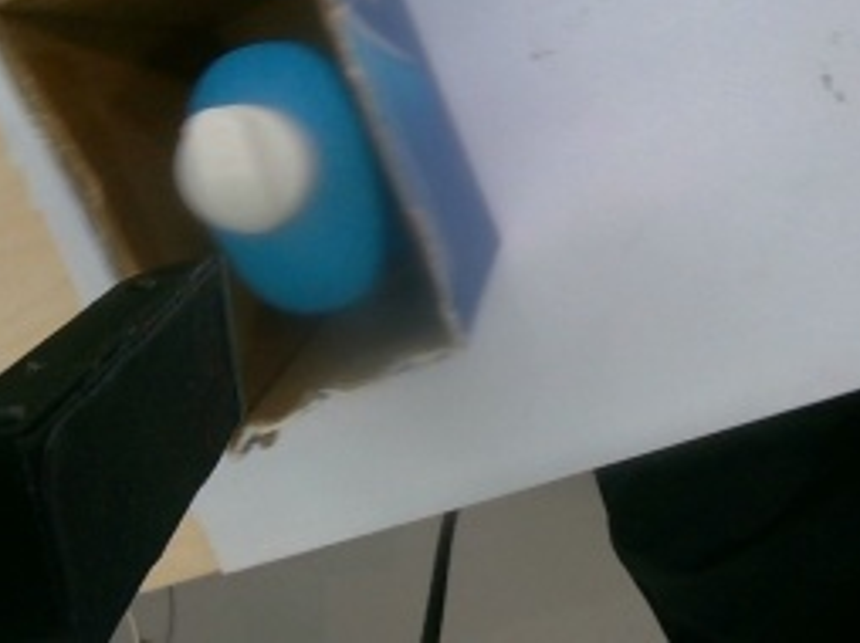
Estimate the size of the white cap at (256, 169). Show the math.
Actual span ≈ 3.6 cm
Opposite edges: (177, 169), (316, 169)
Span in the image = 316 - 177 = 139 px
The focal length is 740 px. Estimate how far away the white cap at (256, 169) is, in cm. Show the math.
Depth = focal length · actual span / span in the image = 740 · 3.6 / 139 = 19.2 cm
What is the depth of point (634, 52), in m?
0.364
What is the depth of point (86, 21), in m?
0.256
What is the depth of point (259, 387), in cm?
25.3
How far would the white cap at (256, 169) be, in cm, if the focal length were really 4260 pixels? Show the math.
Depth = focal length · actual span / span in the image = 4260 · 3.6 / 139 = 110.3 cm
